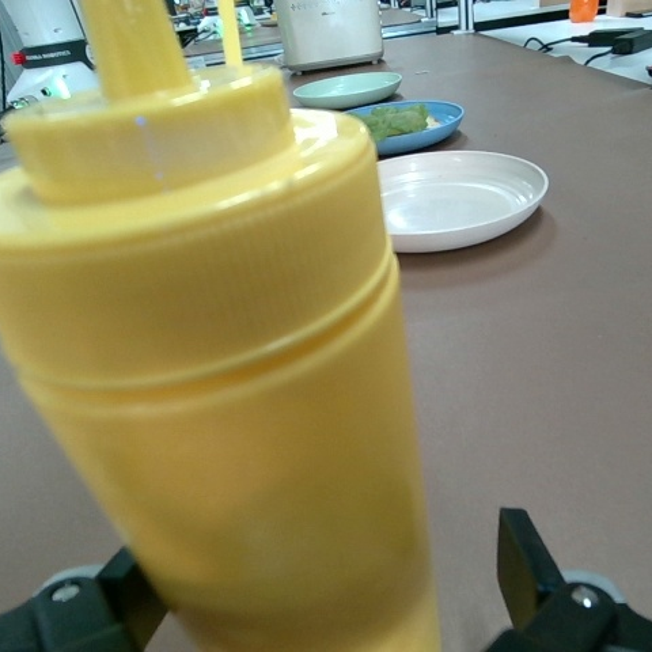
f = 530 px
Q1. Am I, at my fingertips, closer than 17 centimeters to the yellow squeeze bottle seen at x=179, y=268? Reply YES or NO.
A1. YES

